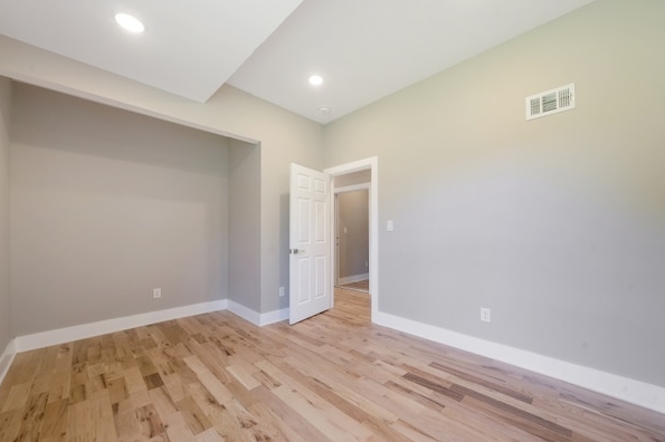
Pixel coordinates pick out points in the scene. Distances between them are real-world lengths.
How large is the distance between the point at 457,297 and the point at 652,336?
3.98 feet

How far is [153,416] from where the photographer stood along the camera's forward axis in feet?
5.23

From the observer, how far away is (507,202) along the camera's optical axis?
2.27 metres

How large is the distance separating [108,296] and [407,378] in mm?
3225

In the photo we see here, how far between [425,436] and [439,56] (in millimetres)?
2988

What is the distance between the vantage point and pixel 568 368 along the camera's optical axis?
1.94 metres

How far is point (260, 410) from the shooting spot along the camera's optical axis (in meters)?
1.66

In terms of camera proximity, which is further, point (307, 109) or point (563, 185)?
point (307, 109)

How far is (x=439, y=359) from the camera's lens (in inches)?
90.7

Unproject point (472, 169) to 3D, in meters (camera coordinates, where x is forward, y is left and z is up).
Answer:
(2.49, -1.32, 0.48)

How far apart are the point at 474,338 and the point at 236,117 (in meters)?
3.39

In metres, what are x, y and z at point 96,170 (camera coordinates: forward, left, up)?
(2.91, 2.56, 0.55)

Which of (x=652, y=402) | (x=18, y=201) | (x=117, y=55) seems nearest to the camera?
(x=652, y=402)

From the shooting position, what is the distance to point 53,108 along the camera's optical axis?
268cm

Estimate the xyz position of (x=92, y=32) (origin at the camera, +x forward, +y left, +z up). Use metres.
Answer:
(1.87, 1.65, 1.29)

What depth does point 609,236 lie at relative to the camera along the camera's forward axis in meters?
1.82

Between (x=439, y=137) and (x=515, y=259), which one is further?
(x=439, y=137)

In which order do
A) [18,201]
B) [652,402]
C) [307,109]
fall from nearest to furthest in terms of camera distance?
[652,402] → [18,201] → [307,109]

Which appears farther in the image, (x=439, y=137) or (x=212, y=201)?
(x=212, y=201)

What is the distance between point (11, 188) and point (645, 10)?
518 centimetres

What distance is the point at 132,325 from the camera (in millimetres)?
3054

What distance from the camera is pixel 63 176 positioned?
8.94 ft

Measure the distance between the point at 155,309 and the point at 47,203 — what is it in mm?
1544
